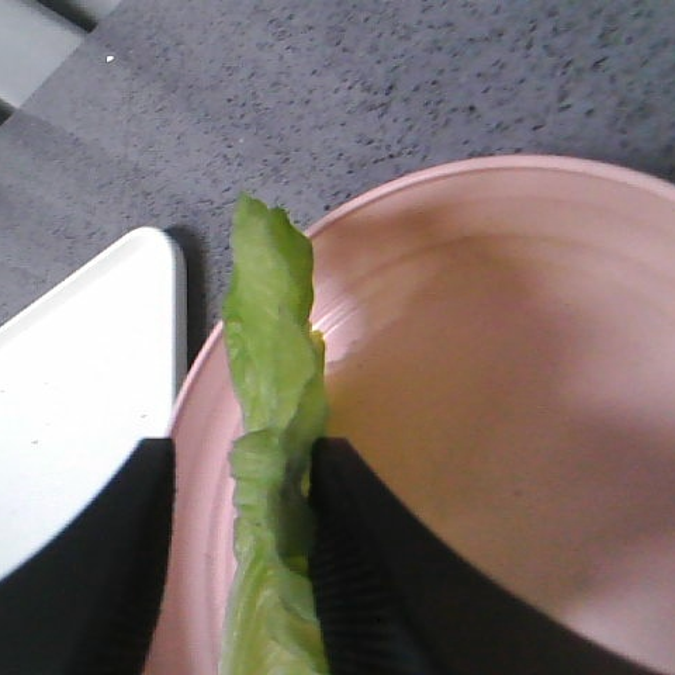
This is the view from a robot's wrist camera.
Estimate how far the pink plate at (505,305) sits to the left or right of the gripper tips. [centimetres] right 7
what's the forward distance to the pink plate at (505,305) from the fingertips along the gripper's axis
[centimetres] 7
Is the lettuce at (270,636) positioned less than 2.7cm from the arm's fingertips? (yes/no) No
